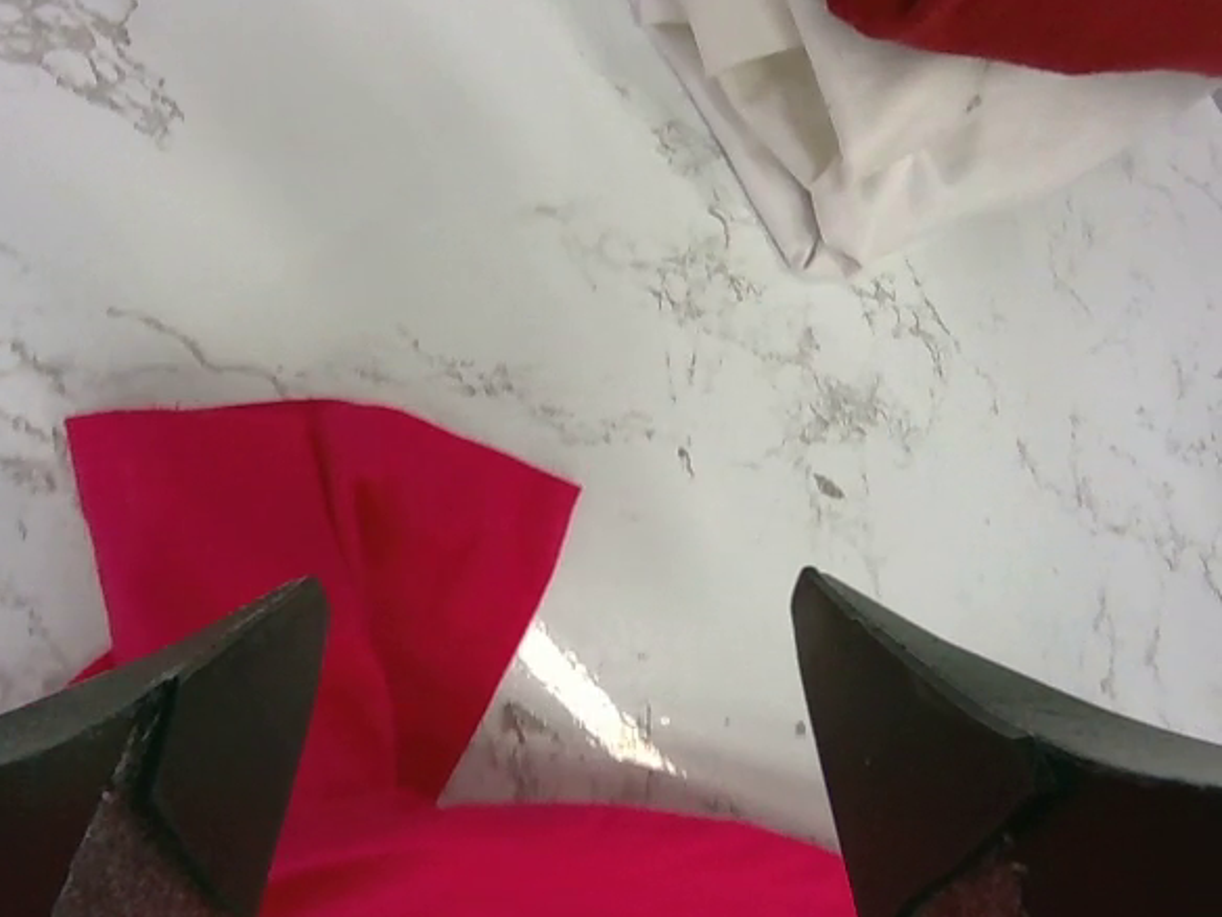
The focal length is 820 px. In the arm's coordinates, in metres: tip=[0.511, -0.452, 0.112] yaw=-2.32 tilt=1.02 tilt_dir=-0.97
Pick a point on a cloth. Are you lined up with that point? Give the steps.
Cloth: pixel (430, 537)
Where the gripper would land if it went straight down: (457, 585)
Offset right in the picture: about -0.009 m
Offset up in the picture: about 0.014 m
Picture right, in the arm's axes = (cos(yaw), sin(yaw)) = (cos(-2.32), sin(-2.32)) = (-0.681, -0.732)
Picture up, in the arm's axes = (-sin(yaw), cos(yaw)) = (0.732, -0.681)
Move = offset right * picture right + offset up * picture up = -0.009 * (-0.681, -0.732) + 0.014 * (0.732, -0.681) = (0.016, -0.003) m
Target = tip + move = (0.511, -0.452) + (0.016, -0.003) = (0.527, -0.455) m
Length of the move = sqrt(0.016^2 + (-0.003)^2) = 0.016 m
Lined up (within 0.02 m)? 0.016 < 0.02, so yes
